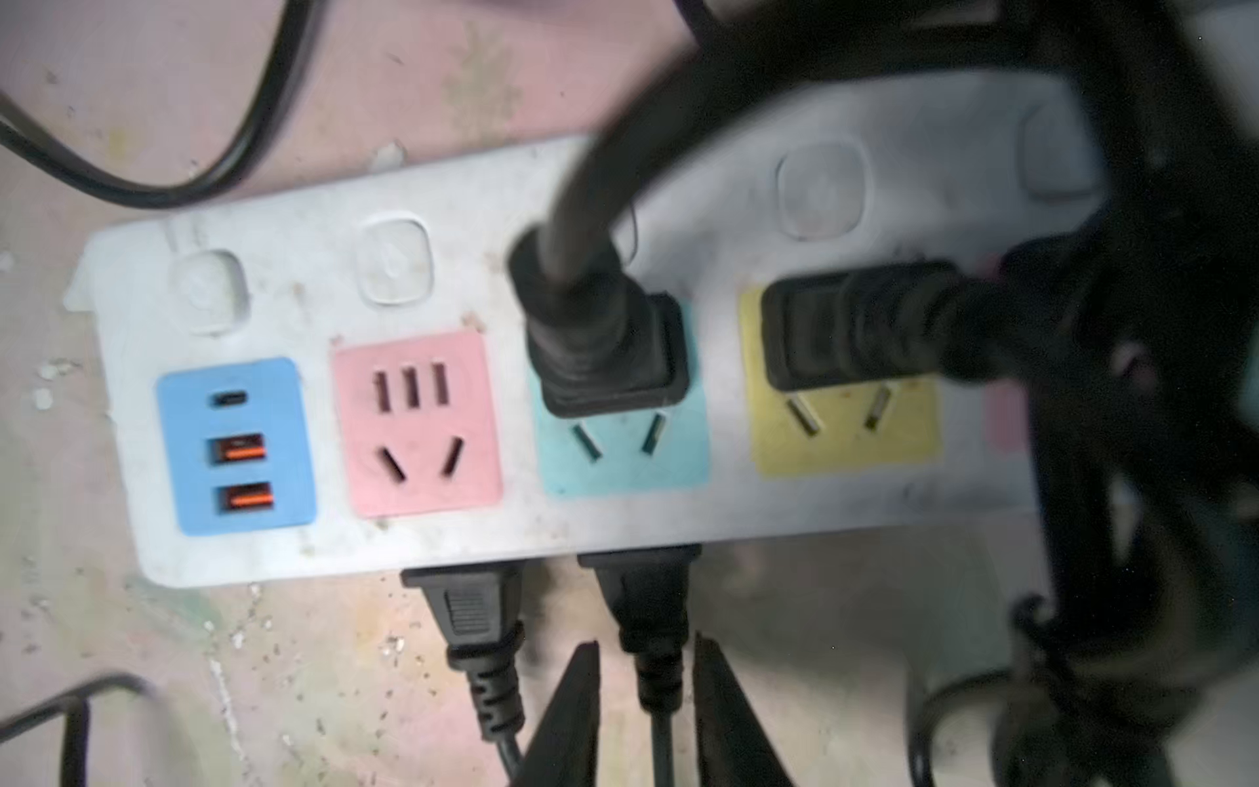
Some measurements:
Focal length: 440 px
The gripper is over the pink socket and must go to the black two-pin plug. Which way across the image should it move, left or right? right
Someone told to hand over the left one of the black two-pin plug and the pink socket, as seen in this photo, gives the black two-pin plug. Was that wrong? yes
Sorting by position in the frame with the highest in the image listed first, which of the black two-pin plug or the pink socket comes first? the pink socket
